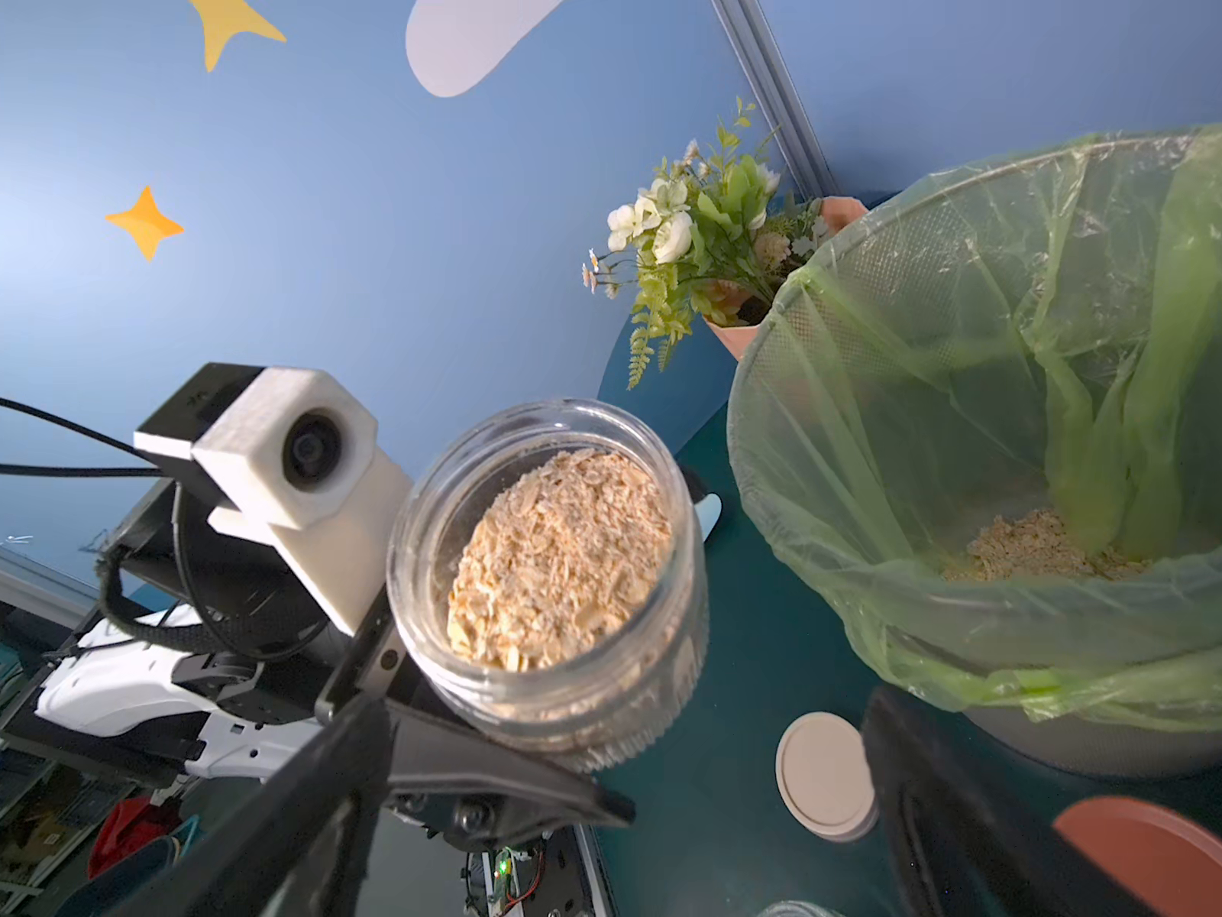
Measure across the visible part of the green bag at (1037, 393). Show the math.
Actual span ≈ 27.4 cm
Edge pixels: (1037, 152), (1037, 723)
Apparent span = 723 − 152 = 571 px
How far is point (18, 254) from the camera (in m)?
0.484
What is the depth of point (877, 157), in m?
0.638
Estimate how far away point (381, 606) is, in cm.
17.1
